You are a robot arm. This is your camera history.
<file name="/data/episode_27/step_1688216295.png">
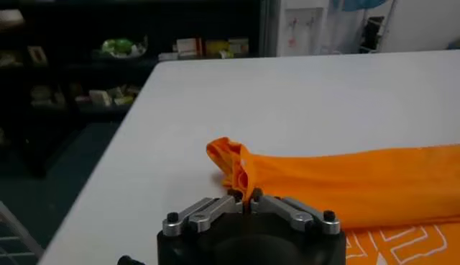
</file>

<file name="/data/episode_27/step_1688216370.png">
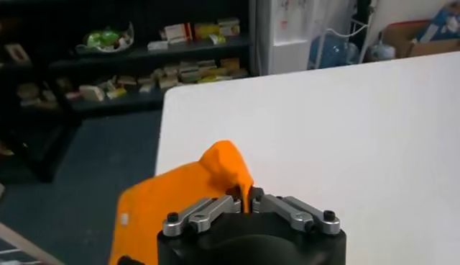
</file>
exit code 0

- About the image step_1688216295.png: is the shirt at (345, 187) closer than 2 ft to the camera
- yep
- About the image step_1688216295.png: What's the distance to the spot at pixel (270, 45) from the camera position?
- 5.3 ft
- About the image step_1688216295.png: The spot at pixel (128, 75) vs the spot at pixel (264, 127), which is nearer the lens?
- the spot at pixel (264, 127)
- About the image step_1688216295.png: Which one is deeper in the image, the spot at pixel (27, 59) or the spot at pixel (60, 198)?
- the spot at pixel (27, 59)
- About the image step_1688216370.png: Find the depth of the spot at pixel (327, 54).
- 5.7 ft
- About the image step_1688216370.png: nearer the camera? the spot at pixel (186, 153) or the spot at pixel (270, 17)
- the spot at pixel (186, 153)
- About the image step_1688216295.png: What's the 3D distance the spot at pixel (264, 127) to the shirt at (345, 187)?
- 0.5 ft
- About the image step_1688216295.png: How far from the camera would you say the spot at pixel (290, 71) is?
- 1.8 ft
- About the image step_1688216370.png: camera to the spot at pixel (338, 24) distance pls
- 6.2 ft
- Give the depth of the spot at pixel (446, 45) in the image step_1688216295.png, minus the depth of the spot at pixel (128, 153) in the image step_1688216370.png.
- 1.2 ft
